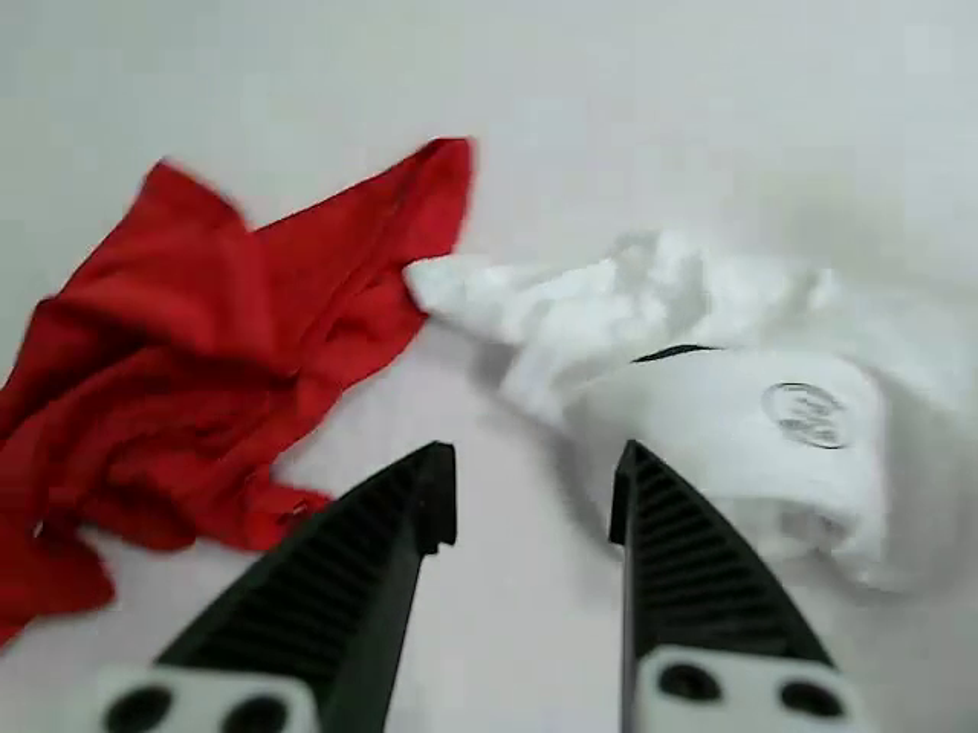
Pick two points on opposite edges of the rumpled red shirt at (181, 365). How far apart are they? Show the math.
Physical span ≈ 12.6 cm
Opposite edges: (52, 295), (306, 433)
Span in pixels = sqrt((306 - 52)^2 + (433 - 295)^2) = 289 px
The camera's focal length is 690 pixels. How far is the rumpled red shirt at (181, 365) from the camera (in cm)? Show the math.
Depth = focal length * physical span / span in pixels = 690 * 12.6 / 289 = 30.1 cm
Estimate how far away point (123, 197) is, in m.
0.370
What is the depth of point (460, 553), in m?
0.315
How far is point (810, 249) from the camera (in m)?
0.308
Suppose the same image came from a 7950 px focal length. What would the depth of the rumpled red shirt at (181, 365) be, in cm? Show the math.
Depth = focal length * physical span / span in pixels = 7950 * 12.6 / 289 = 346.6 cm
